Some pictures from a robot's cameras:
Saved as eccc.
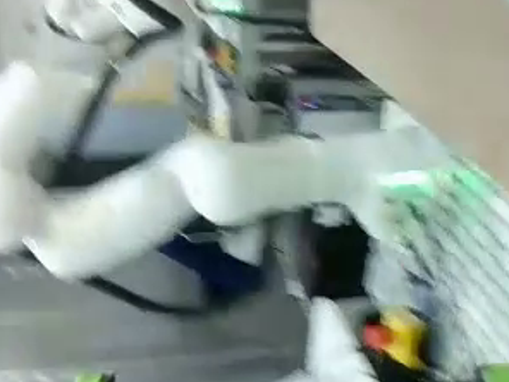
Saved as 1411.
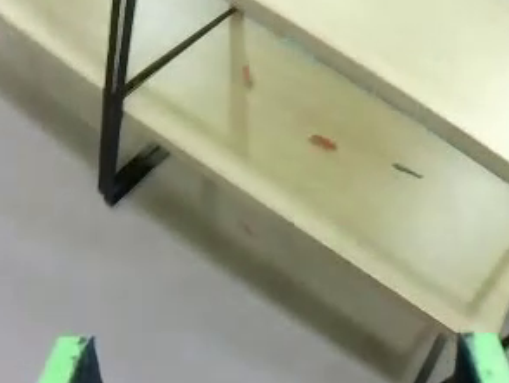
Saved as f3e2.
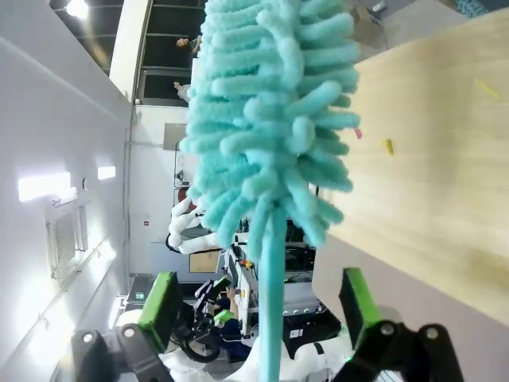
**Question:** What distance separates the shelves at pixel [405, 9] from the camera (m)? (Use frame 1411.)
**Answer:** Looking through the camera, the shelves at pixel [405, 9] are about 0.43 metres away.

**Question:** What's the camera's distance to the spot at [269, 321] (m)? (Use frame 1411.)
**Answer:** The spot at [269, 321] lies at roughly 0.65 metres from the camera.

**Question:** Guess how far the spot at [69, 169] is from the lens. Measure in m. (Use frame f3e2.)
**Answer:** The estimated depth of the spot at [69, 169] from the camera is 2.67 metres.

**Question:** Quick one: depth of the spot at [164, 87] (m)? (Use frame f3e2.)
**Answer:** The camera sees the spot at [164, 87] at a depth of 5.36 metres.

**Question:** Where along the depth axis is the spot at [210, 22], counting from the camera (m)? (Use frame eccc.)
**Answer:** The photo places the spot at [210, 22] at a depth of 2.42 metres.

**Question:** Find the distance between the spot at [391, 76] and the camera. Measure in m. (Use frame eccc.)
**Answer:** The photo places the spot at [391, 76] at a depth of 0.78 metres.

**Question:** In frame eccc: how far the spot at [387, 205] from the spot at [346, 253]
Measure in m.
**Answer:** In the real scene, the spot at [387, 205] and the spot at [346, 253] are separated by 1.46 metres, point to point.

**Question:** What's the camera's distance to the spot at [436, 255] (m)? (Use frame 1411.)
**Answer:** The z-distance from the camera to the spot at [436, 255] is 0.54 metres.

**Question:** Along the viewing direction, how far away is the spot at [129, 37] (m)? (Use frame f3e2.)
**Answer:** The camera depth at the spot at [129, 37] is 4.79 metres.

